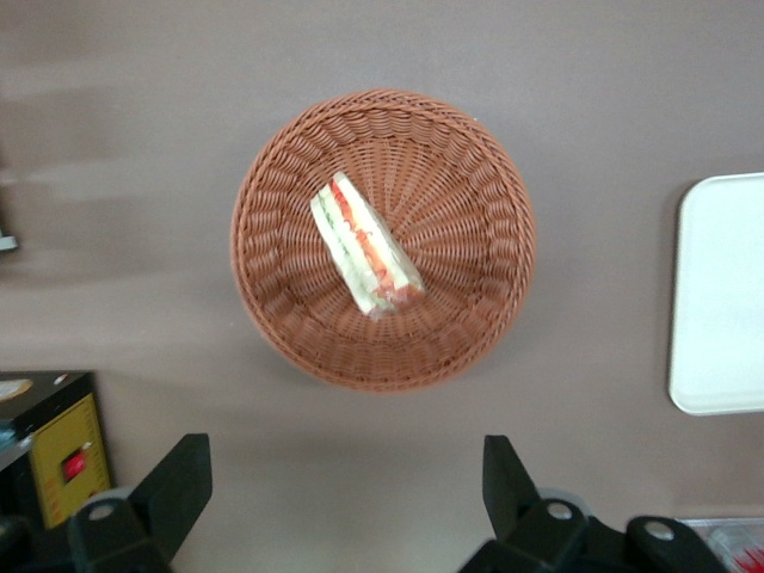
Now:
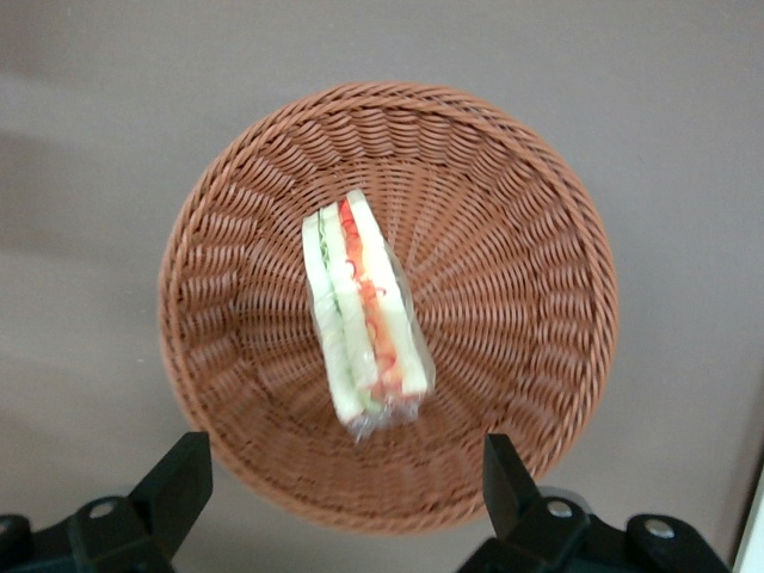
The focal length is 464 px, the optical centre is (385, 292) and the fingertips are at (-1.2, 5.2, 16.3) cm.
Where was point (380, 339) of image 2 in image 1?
[375, 262]
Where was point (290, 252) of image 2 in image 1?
[307, 225]
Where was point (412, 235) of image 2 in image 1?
[384, 191]
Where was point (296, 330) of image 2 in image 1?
[326, 275]
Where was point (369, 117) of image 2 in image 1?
[332, 122]
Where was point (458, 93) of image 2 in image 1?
[386, 90]
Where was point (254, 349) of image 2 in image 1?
[303, 295]
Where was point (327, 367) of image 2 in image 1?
[349, 288]
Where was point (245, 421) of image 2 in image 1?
[311, 342]
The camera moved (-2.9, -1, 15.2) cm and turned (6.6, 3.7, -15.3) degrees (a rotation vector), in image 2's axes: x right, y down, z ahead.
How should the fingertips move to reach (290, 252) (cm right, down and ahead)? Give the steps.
In image 1: (307, 225)
Lens distortion: small
Corrected for the turn = (307, 225) rotated by (-6.6, -3.7, 15.3) degrees = (291, 256)
Disparity in y = 256 - 252 = 4 px, too small to triangulate
Estimated depth: about 33.4 cm
Right of the camera = (x - centre x) * depth / focal length = (290 - 385) * 33.4 / 464 = -6.8 cm
Down from the camera = (y - centre y) * depth / focal length = (252 - 292) * 33.4 / 464 = -2.9 cm
From the fingertips = (right, down, depth) - fingertips = (-6.8, -2.9, 33.4) - (-1.2, 5.2, 16.3) = (-5.6, -8.1, 17.1) cm
Would the fingertips close on that exact spot? no
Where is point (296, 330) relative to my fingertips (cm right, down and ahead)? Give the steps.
In image 1: (326, 275)
Lens distortion: small
Corrected for the turn = (326, 275) rotated by (-6.6, -3.7, 15.3) degrees = (295, 309)
Disparity in y = 309 - 330 = -21 px
Pixels from centre = 309 - 292 = 17 px
Depth = (focal length * move down - pixels from centre * move ahead) / disparity = (464 * (-1) - 17 * 15.2) / (-21) = (-464 - 258.4) / (-21) = -722.4 / (-21) = 34.4 cm
Right of the camera = (x - centre x) * depth / focal length = (296 - 385) * 34.4 / 464 = -6.6 cm
Down from the camera = (y - centre y) * depth / focal length = (330 - 292) * 34.4 / 464 = 2.8 cm
From the fingertips = (right, down, depth) - fingertips = (-6.6, 2.8, 34.4) - (-1.2, 5.2, 16.3) = (-5.4, -2.4, 18.1) cm
Would the fingertips close on that exact spot? no
